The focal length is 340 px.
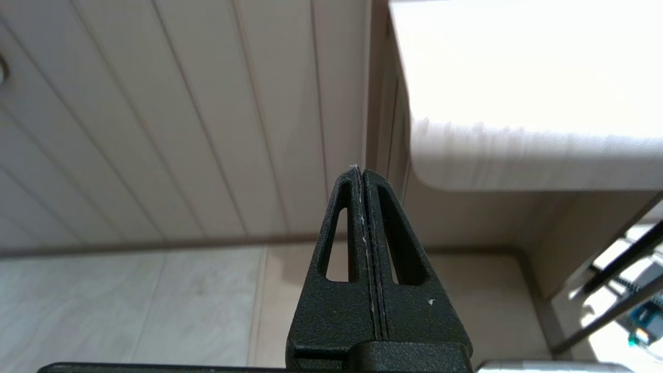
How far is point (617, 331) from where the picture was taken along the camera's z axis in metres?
0.896

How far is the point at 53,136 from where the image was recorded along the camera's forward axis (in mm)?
744

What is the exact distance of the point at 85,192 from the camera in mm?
903

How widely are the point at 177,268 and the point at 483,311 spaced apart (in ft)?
3.246

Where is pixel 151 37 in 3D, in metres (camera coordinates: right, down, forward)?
(-0.316, -0.265, 0.572)

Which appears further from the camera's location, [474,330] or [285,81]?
[474,330]

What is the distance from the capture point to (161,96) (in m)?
0.666

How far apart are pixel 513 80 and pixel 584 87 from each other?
1.87 inches

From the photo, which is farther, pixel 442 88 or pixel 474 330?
pixel 474 330

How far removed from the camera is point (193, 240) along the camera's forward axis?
3.682ft

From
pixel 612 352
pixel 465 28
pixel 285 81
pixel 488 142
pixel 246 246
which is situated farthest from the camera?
pixel 246 246

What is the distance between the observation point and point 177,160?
81.4 cm

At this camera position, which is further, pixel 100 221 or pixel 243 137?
pixel 100 221

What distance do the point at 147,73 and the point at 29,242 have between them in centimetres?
92.5

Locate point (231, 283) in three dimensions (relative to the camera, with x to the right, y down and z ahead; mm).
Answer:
(-336, 300, 1092)

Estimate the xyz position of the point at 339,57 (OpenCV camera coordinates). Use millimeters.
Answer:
(8, -247, 621)

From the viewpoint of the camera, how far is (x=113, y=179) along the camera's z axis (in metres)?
0.865

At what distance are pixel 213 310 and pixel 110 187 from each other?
1.528ft

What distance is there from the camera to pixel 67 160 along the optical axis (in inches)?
31.78

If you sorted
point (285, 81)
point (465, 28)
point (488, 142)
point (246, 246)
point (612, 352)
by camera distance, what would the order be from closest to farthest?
point (488, 142) < point (465, 28) < point (285, 81) < point (612, 352) < point (246, 246)

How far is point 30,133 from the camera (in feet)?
2.409

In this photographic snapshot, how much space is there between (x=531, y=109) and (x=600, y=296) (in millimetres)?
1057

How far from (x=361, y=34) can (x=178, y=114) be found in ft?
1.339
